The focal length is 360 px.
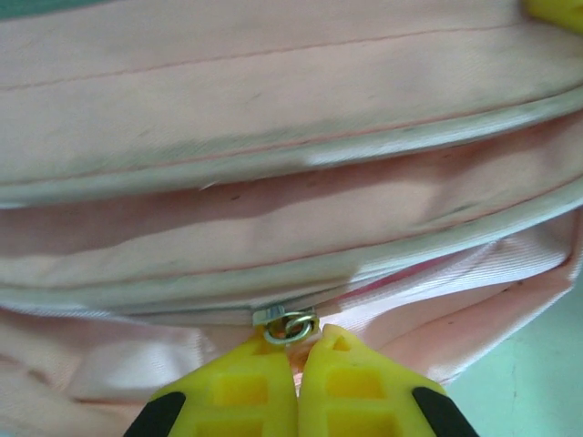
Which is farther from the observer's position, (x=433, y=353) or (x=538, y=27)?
(x=433, y=353)

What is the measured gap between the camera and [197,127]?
80 mm

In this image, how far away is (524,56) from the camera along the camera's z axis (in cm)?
7.8

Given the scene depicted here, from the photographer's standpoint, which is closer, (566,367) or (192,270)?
(192,270)

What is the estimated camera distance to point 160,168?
7.6cm

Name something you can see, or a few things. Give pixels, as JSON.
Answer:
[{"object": "metal zipper ring", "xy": [290, 326]}]

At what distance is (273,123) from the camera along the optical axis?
0.078 meters

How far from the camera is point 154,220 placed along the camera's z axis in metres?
0.084

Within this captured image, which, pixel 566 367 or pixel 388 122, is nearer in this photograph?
pixel 388 122

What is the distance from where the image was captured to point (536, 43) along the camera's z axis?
0.080m

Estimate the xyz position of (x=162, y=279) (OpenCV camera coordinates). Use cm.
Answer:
(-2.8, 1.3, 7.7)

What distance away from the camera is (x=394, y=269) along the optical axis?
7.5cm

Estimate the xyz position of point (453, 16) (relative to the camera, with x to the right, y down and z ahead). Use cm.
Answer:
(3.9, -4.8, 8.5)

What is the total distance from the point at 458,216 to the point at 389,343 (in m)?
0.066

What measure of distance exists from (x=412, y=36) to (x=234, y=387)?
0.089 meters

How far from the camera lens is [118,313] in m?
0.080

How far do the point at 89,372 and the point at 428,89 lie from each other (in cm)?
12.2
